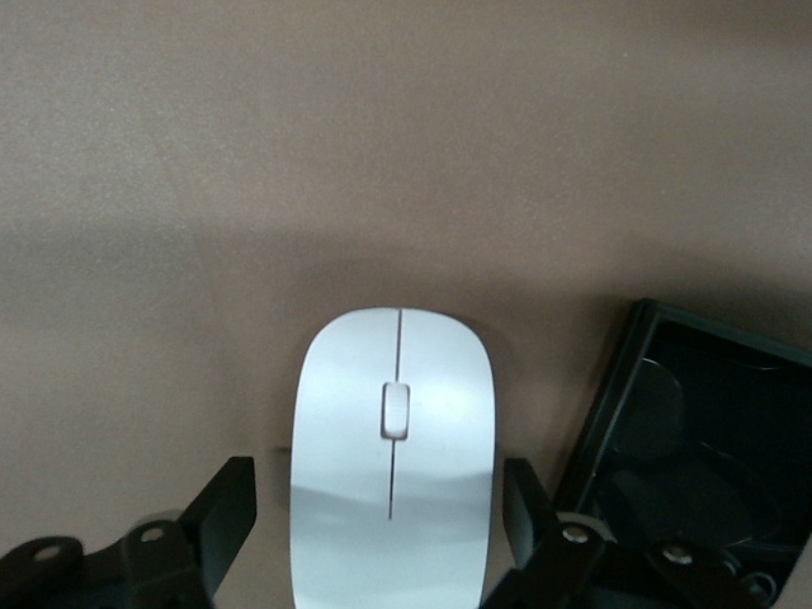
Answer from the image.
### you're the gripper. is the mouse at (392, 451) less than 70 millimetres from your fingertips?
Yes.

